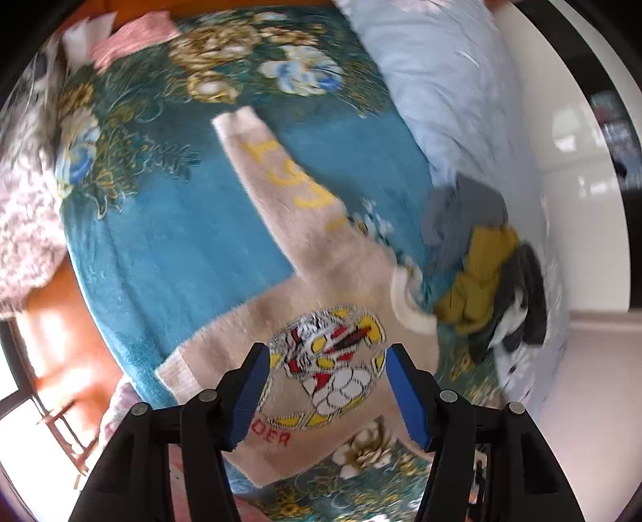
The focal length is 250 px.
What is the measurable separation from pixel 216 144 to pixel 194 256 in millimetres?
193

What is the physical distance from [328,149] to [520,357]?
948 millimetres

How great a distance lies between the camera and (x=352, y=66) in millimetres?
445

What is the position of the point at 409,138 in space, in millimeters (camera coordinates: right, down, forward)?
(210, -337, 505)

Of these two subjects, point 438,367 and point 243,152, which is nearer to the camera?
point 243,152

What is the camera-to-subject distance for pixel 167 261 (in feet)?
1.049

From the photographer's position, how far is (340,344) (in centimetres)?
40.8

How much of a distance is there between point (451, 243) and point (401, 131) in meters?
0.291

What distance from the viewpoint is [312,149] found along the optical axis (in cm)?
41.1

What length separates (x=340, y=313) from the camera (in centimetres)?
40.8

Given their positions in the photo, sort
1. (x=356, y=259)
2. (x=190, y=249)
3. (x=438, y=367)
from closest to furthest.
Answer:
(x=190, y=249) < (x=356, y=259) < (x=438, y=367)

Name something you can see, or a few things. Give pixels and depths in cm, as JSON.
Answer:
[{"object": "beige fuzzy sweater", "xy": [321, 304], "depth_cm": 39.8}, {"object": "pale blue duvet", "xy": [449, 88], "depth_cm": 44.5}, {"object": "teal floral blanket", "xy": [168, 240], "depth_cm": 32.0}]

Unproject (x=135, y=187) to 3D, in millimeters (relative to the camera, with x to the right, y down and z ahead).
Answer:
(-303, -145, 293)

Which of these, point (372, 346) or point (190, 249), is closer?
point (190, 249)

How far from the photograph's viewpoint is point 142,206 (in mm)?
300

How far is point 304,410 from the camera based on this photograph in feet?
1.262

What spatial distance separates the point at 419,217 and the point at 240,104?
44.0cm

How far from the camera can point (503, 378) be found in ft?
2.049
